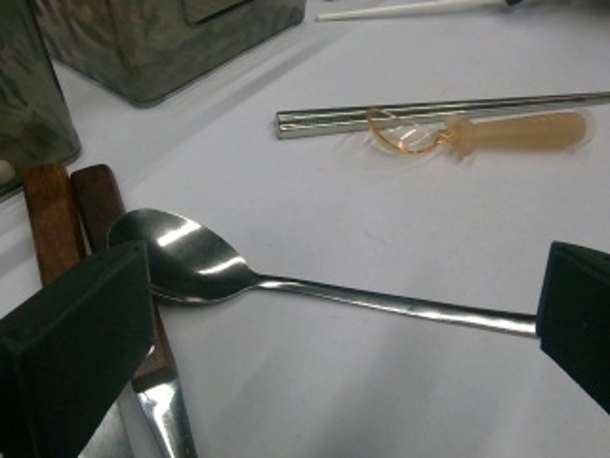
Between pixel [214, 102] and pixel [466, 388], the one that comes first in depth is pixel [466, 388].
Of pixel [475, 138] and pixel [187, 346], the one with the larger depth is pixel [475, 138].
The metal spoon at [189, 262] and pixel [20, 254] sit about 3 inches from each other.
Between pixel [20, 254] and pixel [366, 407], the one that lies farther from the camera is pixel [20, 254].
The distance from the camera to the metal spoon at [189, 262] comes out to 6 inches.
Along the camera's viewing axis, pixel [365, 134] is 9 inches out.
